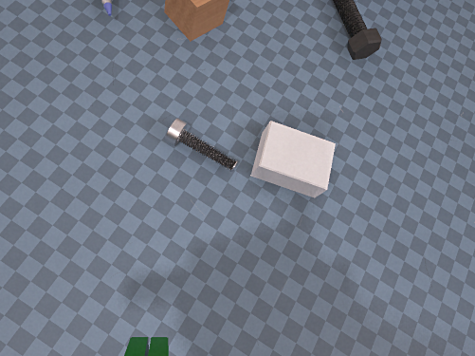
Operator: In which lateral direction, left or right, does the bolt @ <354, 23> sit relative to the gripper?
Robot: Right, I think.
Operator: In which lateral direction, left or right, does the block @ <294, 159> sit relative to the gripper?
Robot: Right, I think.
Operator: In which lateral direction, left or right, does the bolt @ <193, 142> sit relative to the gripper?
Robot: Right, I think.
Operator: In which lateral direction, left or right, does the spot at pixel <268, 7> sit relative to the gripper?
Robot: Right, I think.
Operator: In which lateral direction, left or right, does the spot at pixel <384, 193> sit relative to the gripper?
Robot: Right, I think.
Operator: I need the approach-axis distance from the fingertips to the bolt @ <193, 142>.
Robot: Estimated 5 in.
